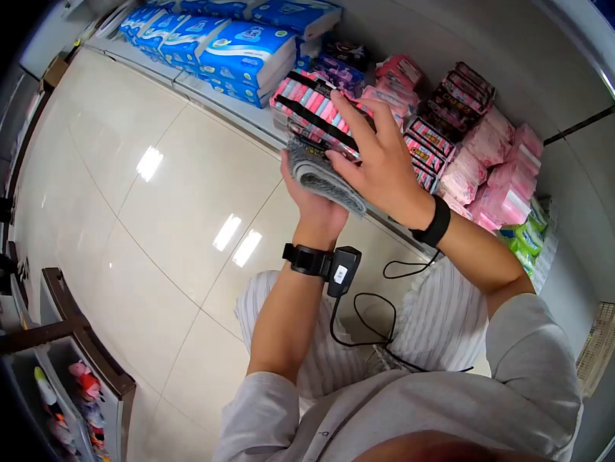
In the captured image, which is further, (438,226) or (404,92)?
(404,92)

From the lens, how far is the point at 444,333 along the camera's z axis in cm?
35.9

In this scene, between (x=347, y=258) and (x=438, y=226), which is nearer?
(x=438, y=226)

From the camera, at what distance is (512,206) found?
361 mm

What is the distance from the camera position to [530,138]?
37.0 cm

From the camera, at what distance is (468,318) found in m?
0.333

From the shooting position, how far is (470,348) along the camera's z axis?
0.330m

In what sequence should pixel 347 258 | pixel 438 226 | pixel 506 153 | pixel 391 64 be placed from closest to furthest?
1. pixel 438 226
2. pixel 347 258
3. pixel 506 153
4. pixel 391 64

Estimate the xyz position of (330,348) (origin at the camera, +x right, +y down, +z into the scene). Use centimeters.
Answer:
(3.7, 21.4, 39.5)

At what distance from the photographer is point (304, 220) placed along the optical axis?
317mm

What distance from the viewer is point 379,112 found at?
0.233m

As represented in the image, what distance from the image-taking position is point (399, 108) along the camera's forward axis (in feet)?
1.725

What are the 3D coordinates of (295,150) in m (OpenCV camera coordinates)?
(-0.019, -0.114, 0.323)

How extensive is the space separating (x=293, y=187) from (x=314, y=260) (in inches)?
3.96

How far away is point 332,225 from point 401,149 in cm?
13.7

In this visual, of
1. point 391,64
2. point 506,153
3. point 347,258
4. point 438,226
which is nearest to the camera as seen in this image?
point 438,226

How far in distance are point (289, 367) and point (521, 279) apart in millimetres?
375

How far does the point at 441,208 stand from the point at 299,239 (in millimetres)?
191

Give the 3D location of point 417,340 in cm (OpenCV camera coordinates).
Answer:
(21.6, 22.3, 40.3)

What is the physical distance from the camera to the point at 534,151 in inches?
14.31

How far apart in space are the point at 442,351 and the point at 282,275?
0.339 metres

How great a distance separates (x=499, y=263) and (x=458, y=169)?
1.124 ft

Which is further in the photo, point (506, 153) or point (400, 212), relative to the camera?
point (506, 153)
